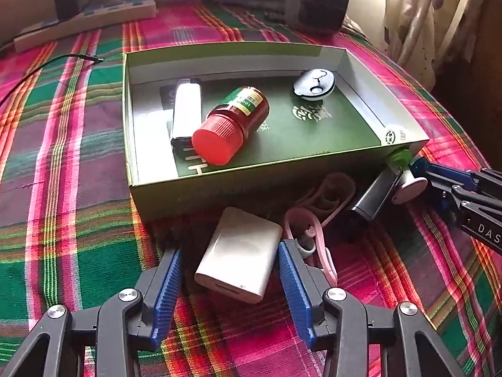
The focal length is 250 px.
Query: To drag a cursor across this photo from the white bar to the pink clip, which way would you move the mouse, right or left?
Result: right
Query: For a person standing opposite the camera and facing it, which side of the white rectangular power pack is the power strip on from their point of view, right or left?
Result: right
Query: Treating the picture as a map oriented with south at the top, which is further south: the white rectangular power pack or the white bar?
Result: the white bar
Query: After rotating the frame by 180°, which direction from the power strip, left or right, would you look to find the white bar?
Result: left
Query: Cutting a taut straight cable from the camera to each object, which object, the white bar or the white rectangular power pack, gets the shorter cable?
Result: the white rectangular power pack
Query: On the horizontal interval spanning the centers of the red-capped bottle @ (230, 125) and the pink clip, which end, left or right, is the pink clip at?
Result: right
